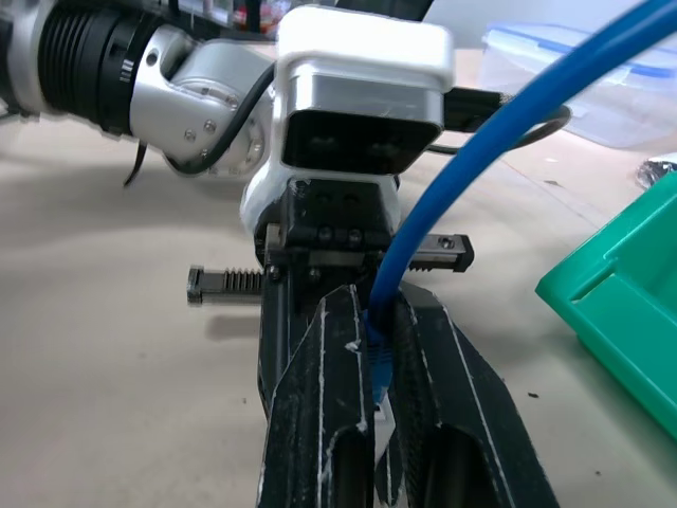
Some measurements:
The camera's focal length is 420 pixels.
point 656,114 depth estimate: 14 inches
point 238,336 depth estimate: 6 inches
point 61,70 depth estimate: 7 inches
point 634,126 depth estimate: 14 inches
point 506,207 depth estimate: 10 inches
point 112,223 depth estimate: 8 inches
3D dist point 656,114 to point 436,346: 16 inches
